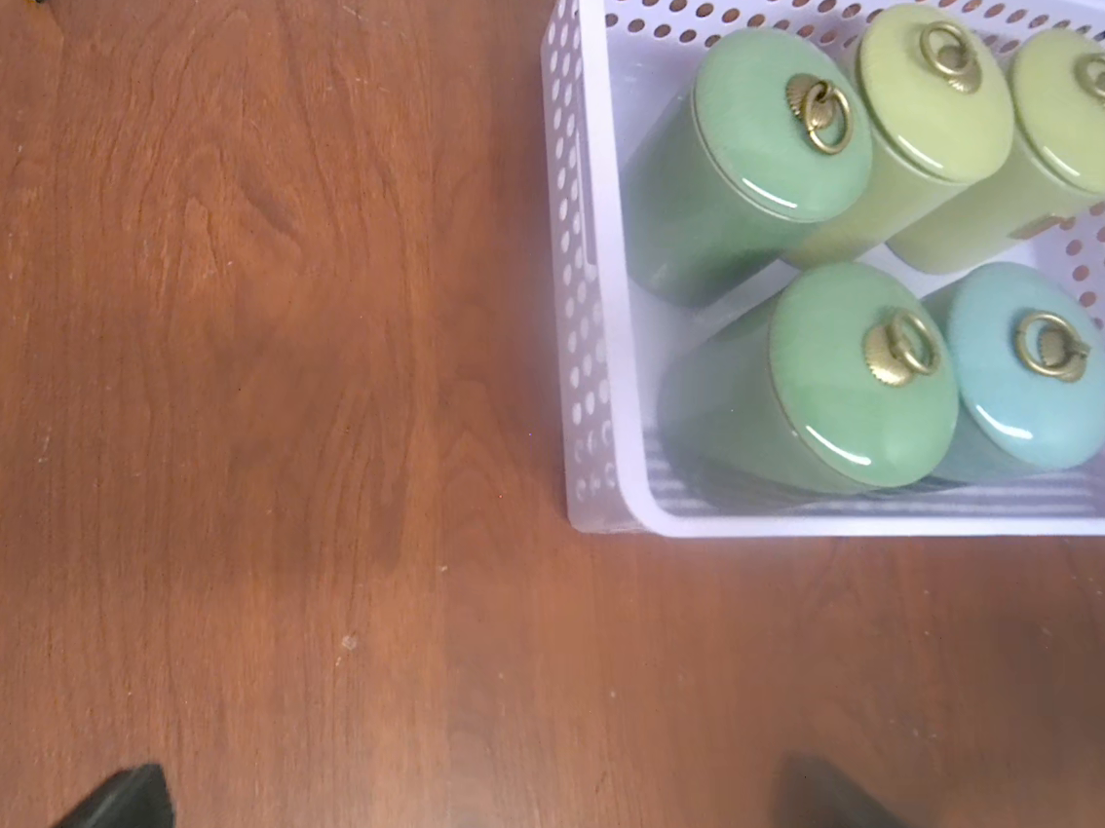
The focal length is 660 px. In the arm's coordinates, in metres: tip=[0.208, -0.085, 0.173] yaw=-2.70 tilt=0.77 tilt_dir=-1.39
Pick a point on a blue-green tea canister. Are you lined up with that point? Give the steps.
Blue-green tea canister: at (1033, 365)
Spot straight below the gripper: (373, 670)
Gap right in the picture ≈ 0.228 m
Gap up in the picture ≈ 0.101 m
Picture right, in the arm's axes = (cos(yaw), sin(yaw)) = (cos(-2.70), sin(-2.70)) = (-0.904, -0.427)
Picture up, in the arm's axes = (-sin(yaw), cos(yaw)) = (0.427, -0.904)
Move = gap right × picture right + gap up × picture up = 0.228 × (-0.904, -0.427) + 0.101 × (0.427, -0.904) = (-0.163, -0.189) m
New position = tip + move = (0.208, -0.085) + (-0.163, -0.189) = (0.045, -0.274) m
Length of the move = √((-0.163)² + (-0.189)²) = 0.250 m
Lined up (within 0.02 m)? 0.250 ≥ 0.02, so no
